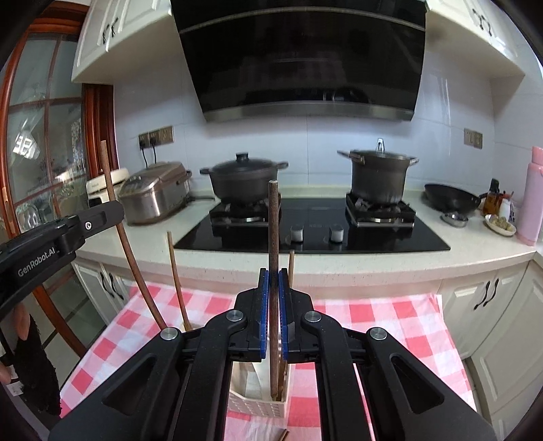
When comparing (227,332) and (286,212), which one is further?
(286,212)

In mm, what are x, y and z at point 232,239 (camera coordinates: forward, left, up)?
(584, 114, -43)

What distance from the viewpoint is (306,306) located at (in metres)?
0.09

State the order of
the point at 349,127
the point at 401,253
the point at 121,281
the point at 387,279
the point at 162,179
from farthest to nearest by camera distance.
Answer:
the point at 349,127 > the point at 162,179 > the point at 121,281 > the point at 401,253 > the point at 387,279

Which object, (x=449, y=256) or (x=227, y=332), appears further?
(x=449, y=256)

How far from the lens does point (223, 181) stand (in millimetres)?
623

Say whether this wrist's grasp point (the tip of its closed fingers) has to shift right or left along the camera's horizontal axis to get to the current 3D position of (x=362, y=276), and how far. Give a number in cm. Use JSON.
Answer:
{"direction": "right", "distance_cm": 19.2}

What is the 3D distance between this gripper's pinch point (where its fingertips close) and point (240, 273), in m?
0.34

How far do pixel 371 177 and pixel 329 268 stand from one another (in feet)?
1.07

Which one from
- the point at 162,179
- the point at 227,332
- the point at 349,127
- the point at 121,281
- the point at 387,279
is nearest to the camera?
the point at 227,332

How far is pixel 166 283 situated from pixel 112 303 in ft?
1.58

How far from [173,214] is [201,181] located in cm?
27.6

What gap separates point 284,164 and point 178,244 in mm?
427

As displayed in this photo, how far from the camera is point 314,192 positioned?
0.94 m

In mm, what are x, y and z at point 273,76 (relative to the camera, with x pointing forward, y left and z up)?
(637, -2, 547)

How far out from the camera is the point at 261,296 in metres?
0.09

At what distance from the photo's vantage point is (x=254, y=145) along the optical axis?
3.028 feet

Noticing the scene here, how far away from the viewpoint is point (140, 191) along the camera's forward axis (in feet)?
2.18

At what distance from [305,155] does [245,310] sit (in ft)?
2.99

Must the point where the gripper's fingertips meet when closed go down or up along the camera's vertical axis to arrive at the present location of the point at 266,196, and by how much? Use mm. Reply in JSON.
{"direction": "up", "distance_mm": 127}

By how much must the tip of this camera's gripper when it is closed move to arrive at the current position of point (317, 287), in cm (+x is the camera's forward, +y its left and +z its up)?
(32.6, -10.0, -10.8)

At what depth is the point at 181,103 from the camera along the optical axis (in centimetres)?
87.1

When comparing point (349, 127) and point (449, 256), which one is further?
point (349, 127)

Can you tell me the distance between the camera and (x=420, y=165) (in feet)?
2.71

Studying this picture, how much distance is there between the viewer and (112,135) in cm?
95.8

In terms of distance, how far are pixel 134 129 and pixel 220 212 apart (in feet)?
2.92

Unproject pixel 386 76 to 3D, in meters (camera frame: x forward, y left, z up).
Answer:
(0.555, -0.428, 0.556)
